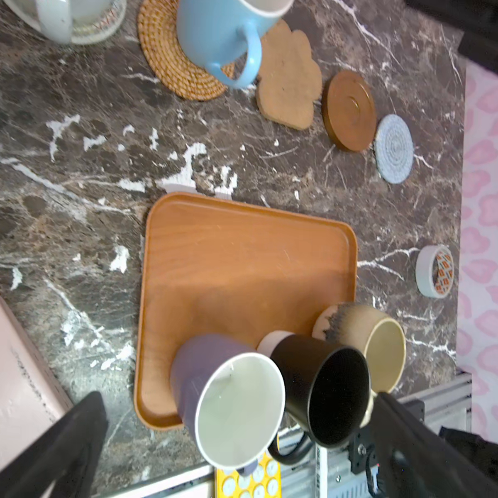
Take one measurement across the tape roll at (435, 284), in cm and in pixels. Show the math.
Actual span ≈ 9.0 cm
Opposite edges: (434, 245), (434, 297)
Span in the image = 297 - 245 = 52 px
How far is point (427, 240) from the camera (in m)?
0.540
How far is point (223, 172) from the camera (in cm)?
32.1
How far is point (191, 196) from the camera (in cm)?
28.9
